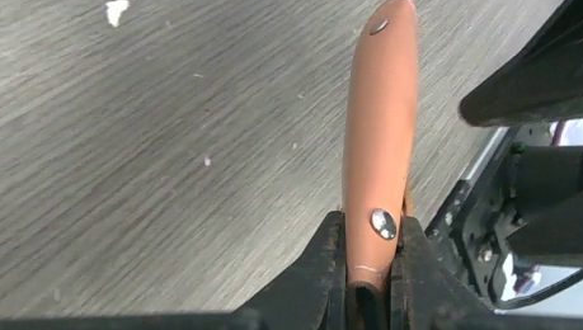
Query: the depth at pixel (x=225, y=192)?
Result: Approx. 9.0 in
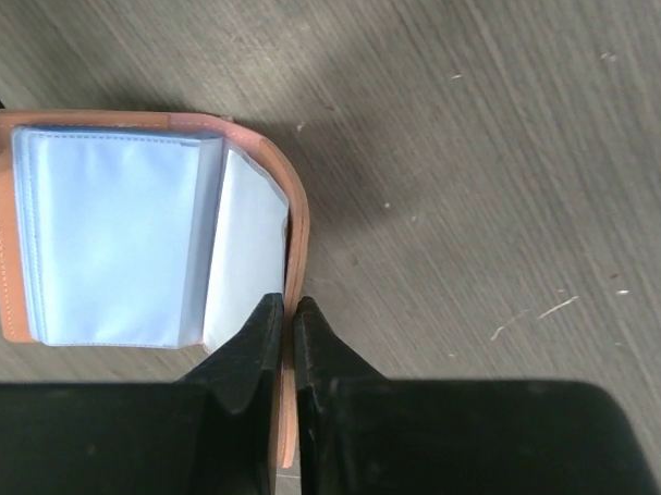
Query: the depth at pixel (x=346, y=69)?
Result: Approx. 6.3 in
